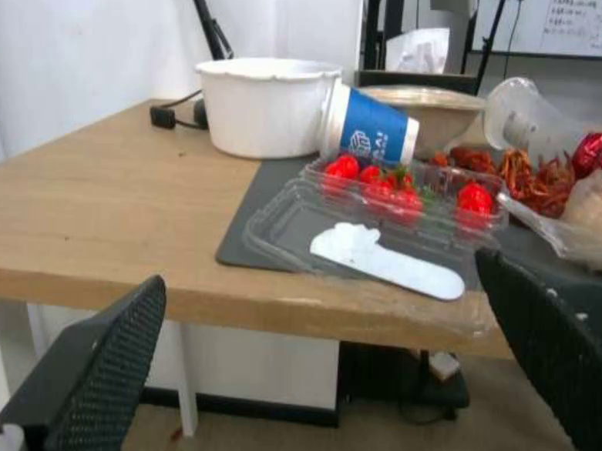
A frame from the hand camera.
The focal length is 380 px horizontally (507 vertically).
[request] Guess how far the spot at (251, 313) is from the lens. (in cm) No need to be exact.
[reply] It's roughly 27 cm from the lens.
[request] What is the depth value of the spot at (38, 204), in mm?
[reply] Depth: 376 mm.
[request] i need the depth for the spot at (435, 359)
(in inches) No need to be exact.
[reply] 50 in from the camera.
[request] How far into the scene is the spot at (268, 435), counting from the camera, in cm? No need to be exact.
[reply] Approximately 110 cm.
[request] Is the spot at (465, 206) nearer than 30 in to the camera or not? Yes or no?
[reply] Yes
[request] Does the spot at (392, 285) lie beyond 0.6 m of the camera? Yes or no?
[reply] No
